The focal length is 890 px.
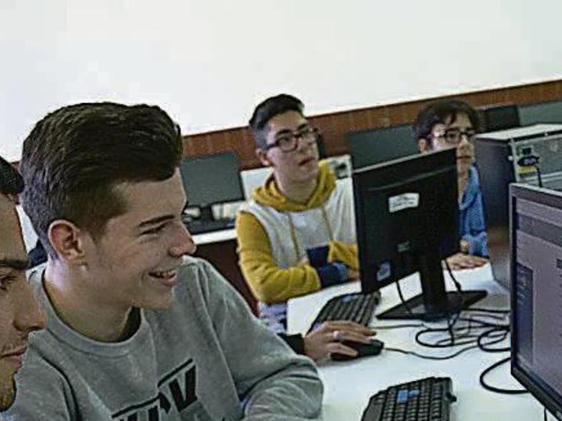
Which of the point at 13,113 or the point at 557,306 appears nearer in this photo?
the point at 557,306

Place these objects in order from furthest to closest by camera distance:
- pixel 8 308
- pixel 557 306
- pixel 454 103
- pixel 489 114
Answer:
pixel 489 114 → pixel 454 103 → pixel 557 306 → pixel 8 308

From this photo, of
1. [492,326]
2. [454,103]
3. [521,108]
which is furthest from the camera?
[521,108]

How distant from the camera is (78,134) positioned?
1391 millimetres

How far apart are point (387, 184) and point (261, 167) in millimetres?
2936

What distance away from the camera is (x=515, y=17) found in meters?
5.09

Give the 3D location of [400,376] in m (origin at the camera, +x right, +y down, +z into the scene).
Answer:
(0.23, 0.32, 1.74)

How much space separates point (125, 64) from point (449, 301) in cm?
327

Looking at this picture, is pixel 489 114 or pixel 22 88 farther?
pixel 22 88

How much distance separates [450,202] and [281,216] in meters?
0.71

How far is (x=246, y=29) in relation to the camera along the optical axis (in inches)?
195

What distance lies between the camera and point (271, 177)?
2.96 m

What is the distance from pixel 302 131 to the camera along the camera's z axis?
2.91 meters

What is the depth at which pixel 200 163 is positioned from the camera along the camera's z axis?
451 cm

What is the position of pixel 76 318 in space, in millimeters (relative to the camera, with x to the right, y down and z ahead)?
(-334, 176, 1435)

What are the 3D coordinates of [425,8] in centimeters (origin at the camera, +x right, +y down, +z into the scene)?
(82, -114, 504)

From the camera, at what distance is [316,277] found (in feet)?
8.32

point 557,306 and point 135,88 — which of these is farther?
point 135,88

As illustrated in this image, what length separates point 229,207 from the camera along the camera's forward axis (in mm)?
4619

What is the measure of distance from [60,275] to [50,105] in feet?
12.3

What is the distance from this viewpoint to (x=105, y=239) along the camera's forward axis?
1.44 metres

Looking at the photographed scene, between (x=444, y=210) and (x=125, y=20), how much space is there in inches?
126

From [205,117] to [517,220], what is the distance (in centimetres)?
379
